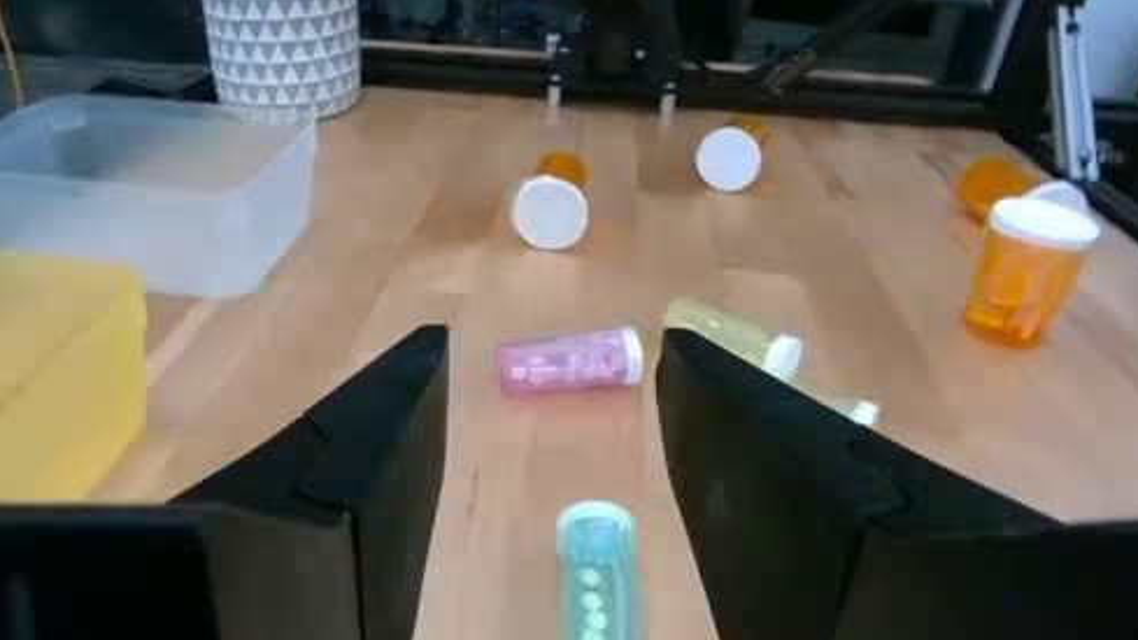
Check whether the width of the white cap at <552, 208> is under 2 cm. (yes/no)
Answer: No
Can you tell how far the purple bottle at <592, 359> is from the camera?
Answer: 34.0 cm
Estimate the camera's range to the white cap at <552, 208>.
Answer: 45.0 cm
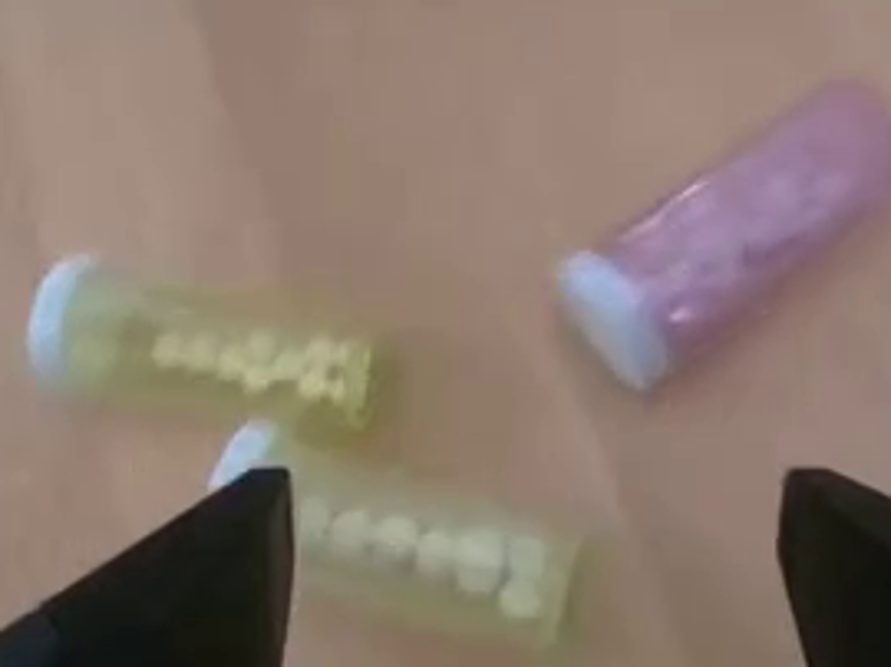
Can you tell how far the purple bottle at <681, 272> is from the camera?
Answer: 18.3 cm
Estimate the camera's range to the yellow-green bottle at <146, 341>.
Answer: 20.8 cm
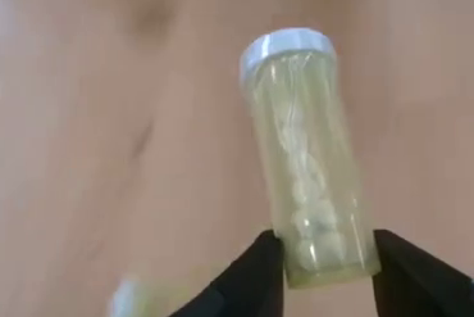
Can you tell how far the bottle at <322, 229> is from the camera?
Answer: 9.8 cm
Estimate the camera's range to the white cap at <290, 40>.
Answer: 10.9 cm
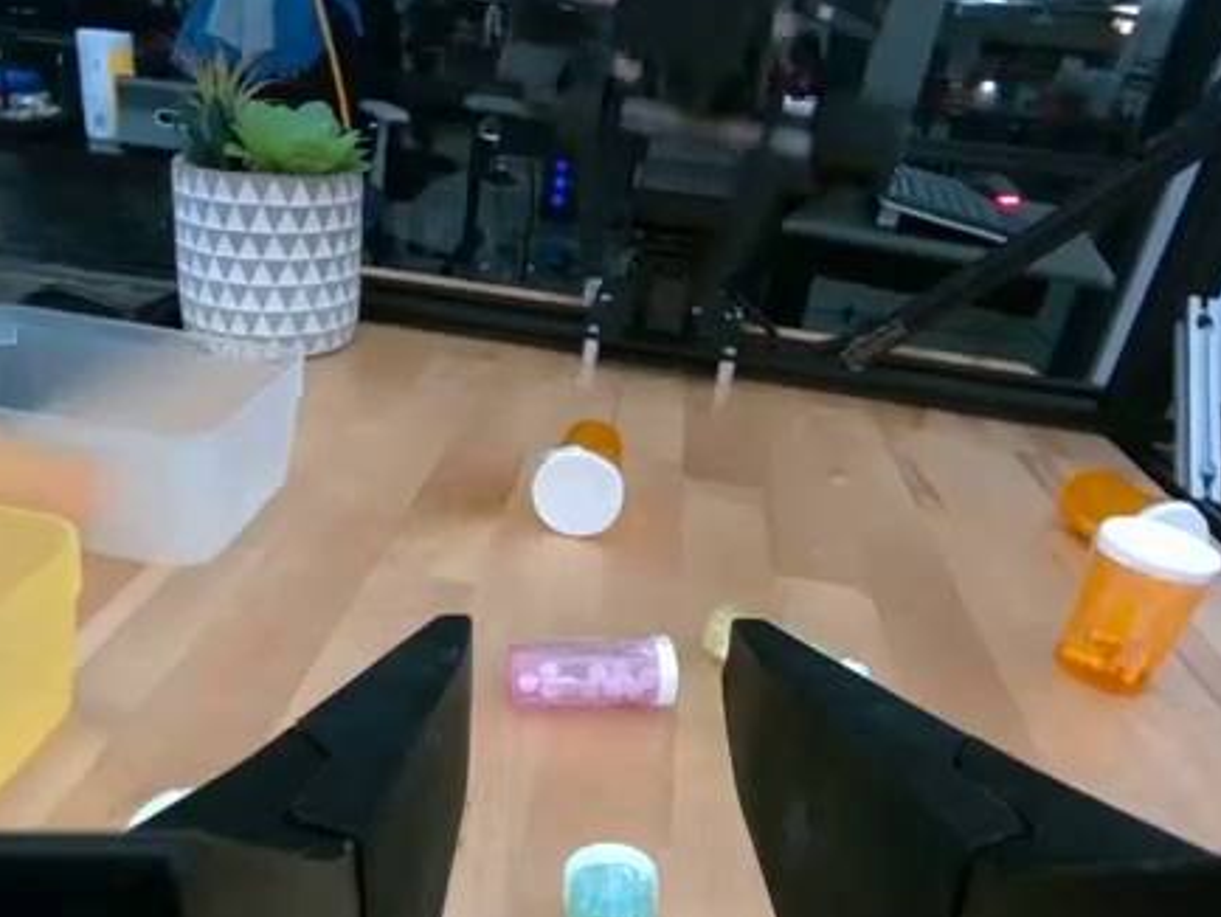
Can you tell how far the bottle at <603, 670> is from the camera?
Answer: 34.2 cm
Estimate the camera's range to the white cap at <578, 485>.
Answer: 45.2 cm
